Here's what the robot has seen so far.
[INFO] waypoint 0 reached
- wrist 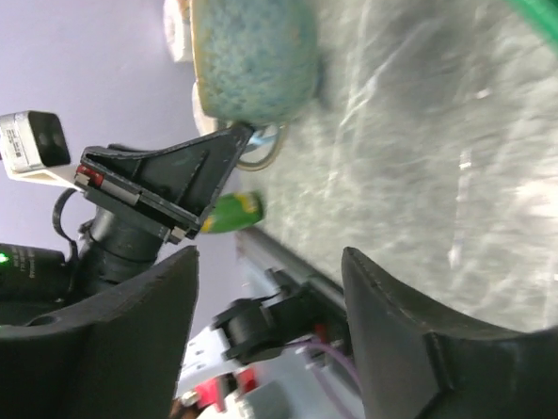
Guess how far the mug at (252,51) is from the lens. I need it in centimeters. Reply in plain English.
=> That's 24.3 centimeters.
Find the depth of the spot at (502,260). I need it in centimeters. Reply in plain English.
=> Somewhere near 28.7 centimeters.
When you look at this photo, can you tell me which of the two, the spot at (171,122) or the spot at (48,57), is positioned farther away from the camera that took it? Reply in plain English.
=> the spot at (171,122)
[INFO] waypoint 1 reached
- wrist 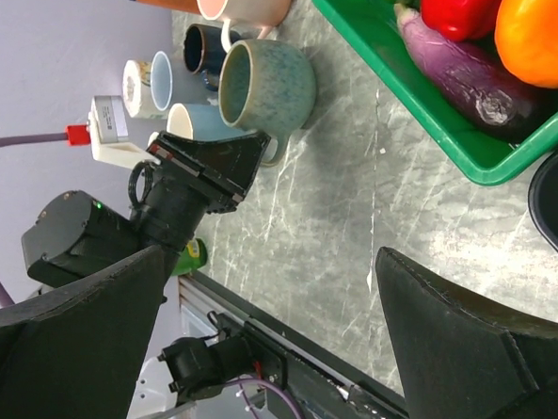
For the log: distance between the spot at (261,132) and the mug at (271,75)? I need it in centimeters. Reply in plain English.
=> Roughly 5.9 centimeters.
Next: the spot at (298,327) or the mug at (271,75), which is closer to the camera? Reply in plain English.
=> The mug at (271,75) is closer.
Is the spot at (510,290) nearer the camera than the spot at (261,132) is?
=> yes
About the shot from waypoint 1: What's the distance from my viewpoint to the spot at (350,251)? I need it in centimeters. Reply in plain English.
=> The spot at (350,251) sits about 42.0 centimeters away.
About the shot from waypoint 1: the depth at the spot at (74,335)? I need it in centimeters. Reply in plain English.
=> 8.7 centimeters.
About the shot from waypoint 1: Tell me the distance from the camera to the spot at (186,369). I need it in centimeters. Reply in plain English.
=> The depth is 52.3 centimeters.
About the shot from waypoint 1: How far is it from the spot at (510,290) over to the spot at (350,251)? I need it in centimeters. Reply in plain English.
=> That's roughly 16.8 centimeters.
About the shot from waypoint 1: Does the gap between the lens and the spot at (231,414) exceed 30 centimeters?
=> yes
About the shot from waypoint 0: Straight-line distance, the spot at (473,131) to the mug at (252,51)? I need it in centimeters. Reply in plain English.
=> Straight line: 17.9 centimeters.
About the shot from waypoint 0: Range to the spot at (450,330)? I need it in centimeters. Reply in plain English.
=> I'd estimate 6.6 centimeters.
